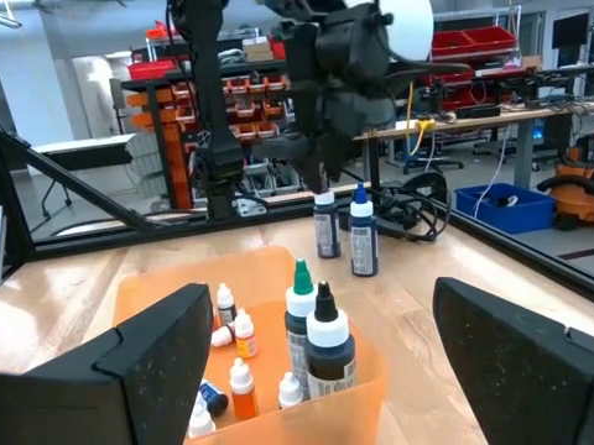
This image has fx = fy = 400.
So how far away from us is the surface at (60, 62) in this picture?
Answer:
Close to 430.6 centimeters.
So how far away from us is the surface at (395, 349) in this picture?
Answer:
Close to 38.0 centimeters.
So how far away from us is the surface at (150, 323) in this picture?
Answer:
Close to 7.6 centimeters.
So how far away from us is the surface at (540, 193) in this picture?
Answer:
Close to 263.1 centimeters.
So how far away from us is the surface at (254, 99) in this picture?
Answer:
Close to 221.0 centimeters.
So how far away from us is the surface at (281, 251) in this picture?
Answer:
Close to 46.4 centimeters.
